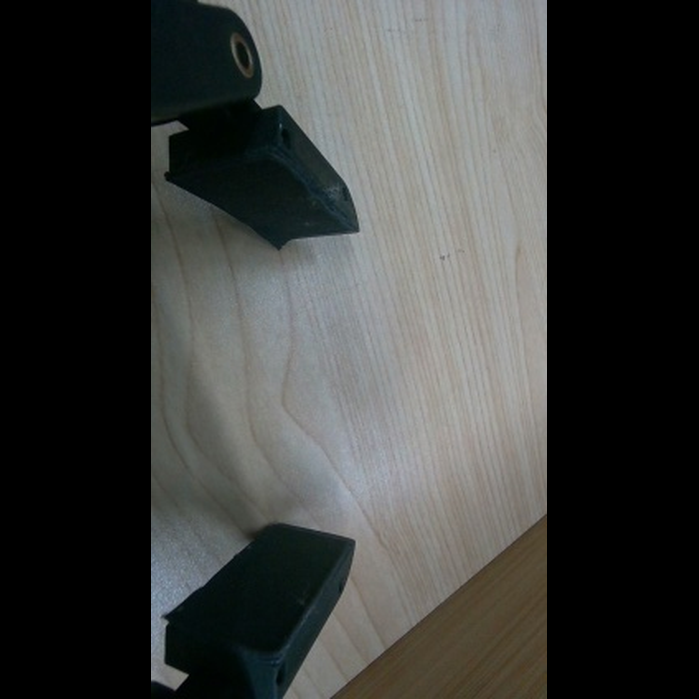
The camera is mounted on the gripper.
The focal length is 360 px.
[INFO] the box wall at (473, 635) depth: 11 cm
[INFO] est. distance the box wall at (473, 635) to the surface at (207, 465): 10 cm
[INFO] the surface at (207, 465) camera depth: 9 cm
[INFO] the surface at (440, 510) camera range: 13 cm
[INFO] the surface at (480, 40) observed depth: 14 cm
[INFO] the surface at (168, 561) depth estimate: 9 cm
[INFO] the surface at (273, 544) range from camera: 8 cm
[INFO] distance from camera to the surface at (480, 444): 13 cm
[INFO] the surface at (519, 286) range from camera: 14 cm
